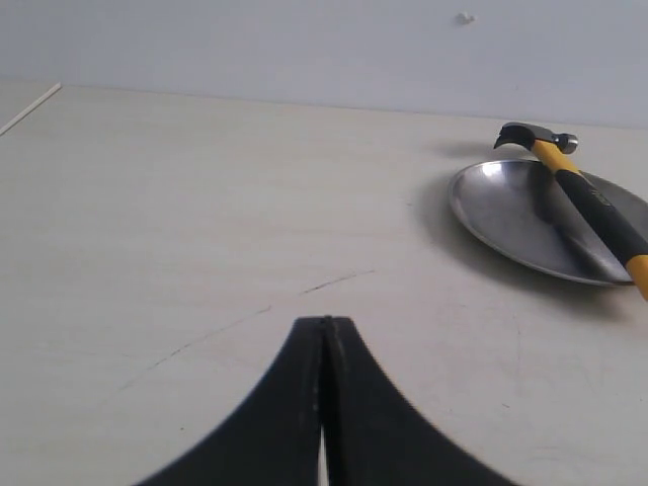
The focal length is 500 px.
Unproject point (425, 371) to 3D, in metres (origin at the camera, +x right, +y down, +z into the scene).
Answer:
(0.067, 0.097, 0.322)

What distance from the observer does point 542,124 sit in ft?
2.21

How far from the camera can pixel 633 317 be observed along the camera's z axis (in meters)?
0.37

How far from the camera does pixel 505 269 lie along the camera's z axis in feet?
1.34

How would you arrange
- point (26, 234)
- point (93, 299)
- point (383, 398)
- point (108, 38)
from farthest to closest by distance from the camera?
1. point (108, 38)
2. point (26, 234)
3. point (93, 299)
4. point (383, 398)

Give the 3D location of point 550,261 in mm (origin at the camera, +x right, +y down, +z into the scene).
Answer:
(191, 34, 421)

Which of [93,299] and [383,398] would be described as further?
[93,299]

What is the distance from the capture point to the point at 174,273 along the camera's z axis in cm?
38.3

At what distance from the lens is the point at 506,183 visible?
20.08 inches

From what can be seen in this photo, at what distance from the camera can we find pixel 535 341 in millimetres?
348

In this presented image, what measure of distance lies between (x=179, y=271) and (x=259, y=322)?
82 mm

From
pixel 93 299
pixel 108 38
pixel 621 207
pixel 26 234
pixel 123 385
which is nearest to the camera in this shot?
pixel 123 385

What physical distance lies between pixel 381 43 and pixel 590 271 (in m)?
0.37

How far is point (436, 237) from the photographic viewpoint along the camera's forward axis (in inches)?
17.30

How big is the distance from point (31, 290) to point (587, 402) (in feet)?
1.25

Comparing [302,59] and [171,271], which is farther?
[302,59]

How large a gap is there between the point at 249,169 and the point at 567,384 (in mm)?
342

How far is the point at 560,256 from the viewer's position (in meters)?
0.43

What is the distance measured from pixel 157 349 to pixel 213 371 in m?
0.04

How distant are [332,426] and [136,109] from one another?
1.976 ft

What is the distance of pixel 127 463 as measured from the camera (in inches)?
10.41

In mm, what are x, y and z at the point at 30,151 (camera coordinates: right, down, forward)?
(-301, -72, 521)

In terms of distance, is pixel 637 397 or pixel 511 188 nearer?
pixel 637 397
